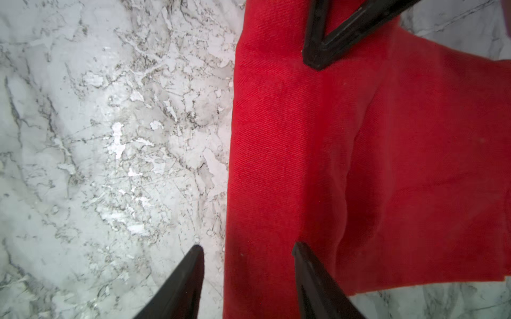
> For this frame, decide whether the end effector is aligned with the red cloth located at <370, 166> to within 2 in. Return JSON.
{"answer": false}
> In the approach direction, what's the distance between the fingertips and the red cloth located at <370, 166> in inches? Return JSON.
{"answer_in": 2.4}
